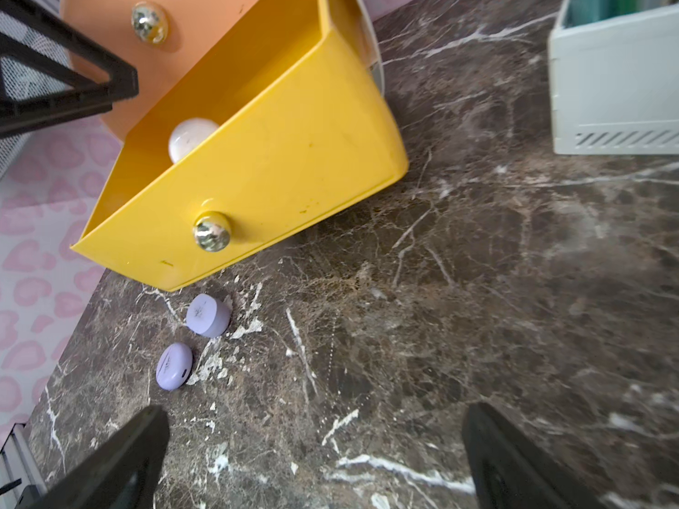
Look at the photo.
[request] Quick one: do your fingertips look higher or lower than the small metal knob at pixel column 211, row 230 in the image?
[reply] Lower
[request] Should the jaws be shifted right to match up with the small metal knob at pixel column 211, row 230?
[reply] No
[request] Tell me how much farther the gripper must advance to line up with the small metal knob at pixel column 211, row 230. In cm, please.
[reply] 10.3
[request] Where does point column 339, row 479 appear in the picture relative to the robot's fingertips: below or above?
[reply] Below
